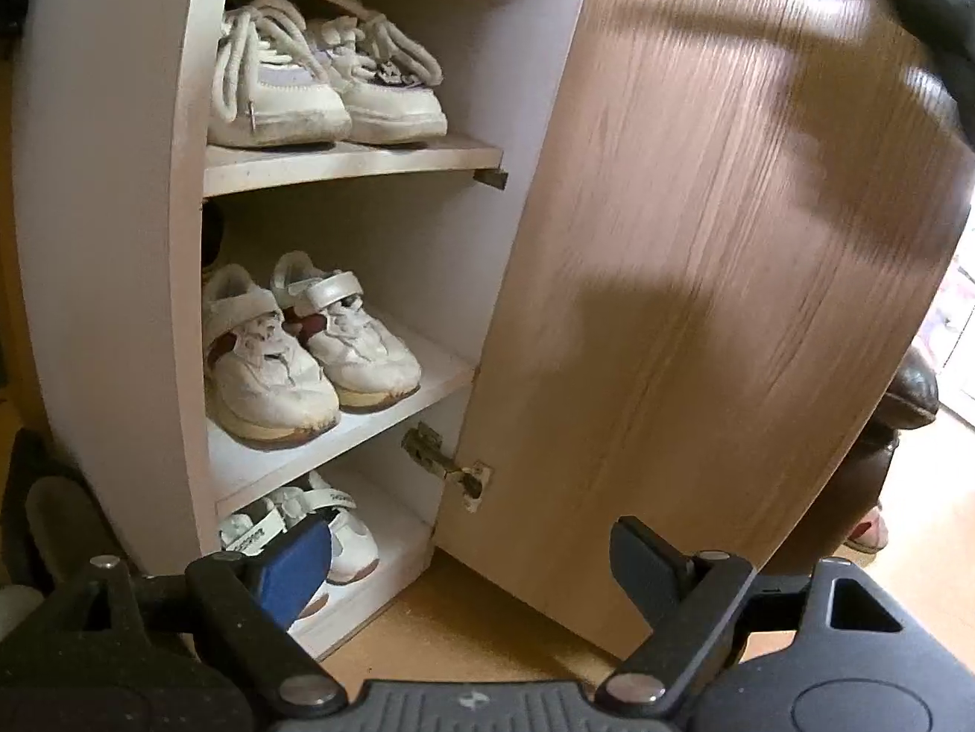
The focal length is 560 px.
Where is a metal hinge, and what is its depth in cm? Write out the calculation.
Position in the image: (424, 445)
Opposite edges: (412, 427), (483, 493)
Apparent size = sqrt((483 - 412)^2 + (493 - 427)^2) = 97 px
Physical size: about 9.8 cm
Depth = focal length * physical size / apparent size = 560 * 9.8 / 97 = 56.6 cm
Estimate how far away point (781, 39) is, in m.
0.258
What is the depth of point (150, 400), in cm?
26.8
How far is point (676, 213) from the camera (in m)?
0.347
